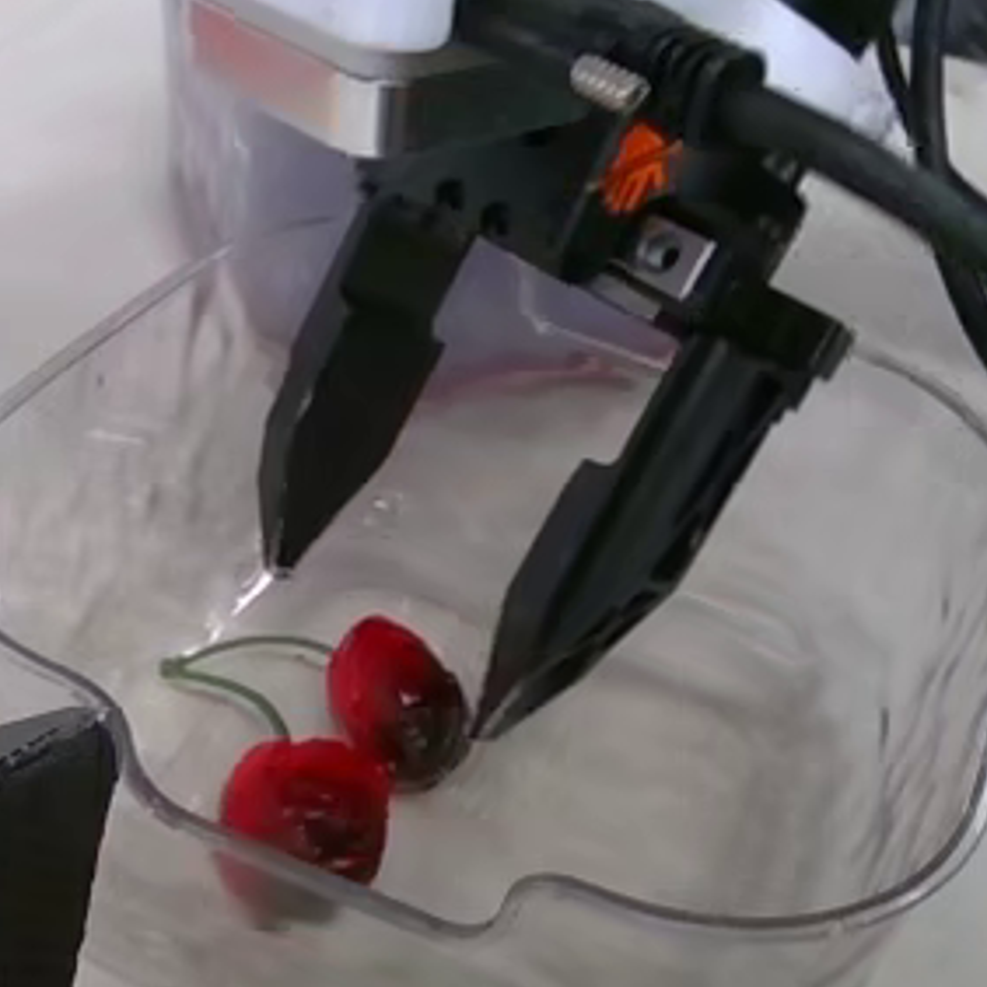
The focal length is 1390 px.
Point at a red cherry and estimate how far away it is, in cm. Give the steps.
Pixel: (393, 694)
Opposite edges: (340, 643), (459, 761)
Size in pixels = √((459 − 340)² + (761 − 643)²) = 168 px
Actual size ≈ 3.2 cm
Depth = focal length × actual size / size in pixels = 1390 × 3.2 / 168 = 26.5 cm
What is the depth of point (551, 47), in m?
0.147
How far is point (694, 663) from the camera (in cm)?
30.6
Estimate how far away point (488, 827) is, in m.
0.261
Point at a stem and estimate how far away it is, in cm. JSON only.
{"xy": [173, 666], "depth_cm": 27.9}
